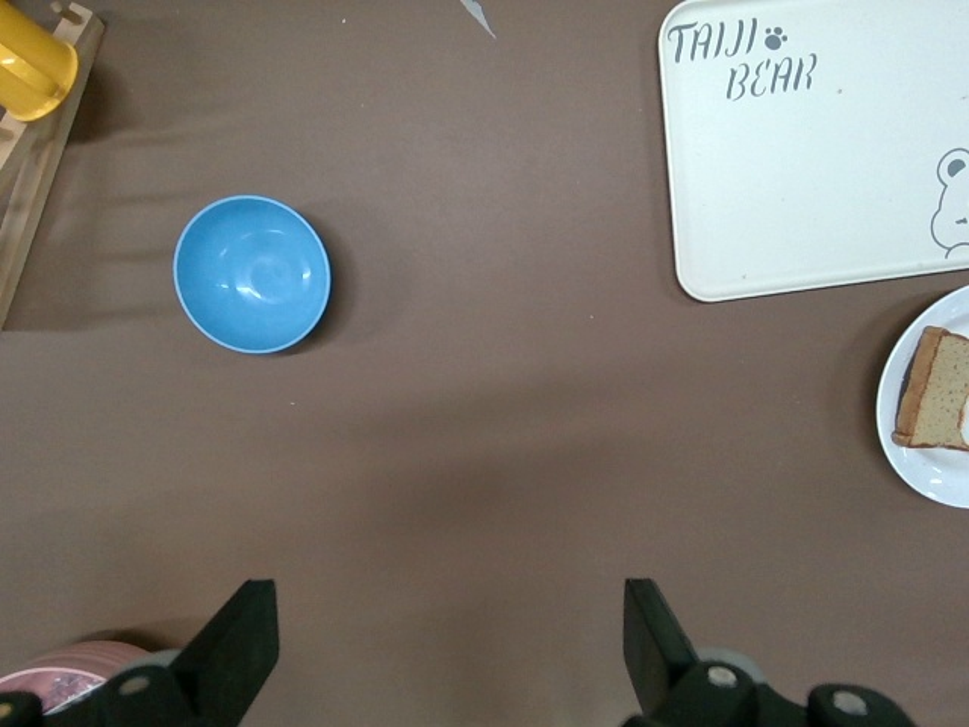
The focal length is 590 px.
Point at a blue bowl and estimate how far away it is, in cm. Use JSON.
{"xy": [250, 268], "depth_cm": 53.7}
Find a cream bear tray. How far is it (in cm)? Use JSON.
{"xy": [815, 114], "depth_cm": 52.9}
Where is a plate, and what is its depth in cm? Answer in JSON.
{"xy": [936, 473], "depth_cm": 57.1}
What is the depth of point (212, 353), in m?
0.563
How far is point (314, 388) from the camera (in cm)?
56.9
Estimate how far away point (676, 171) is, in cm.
53.7
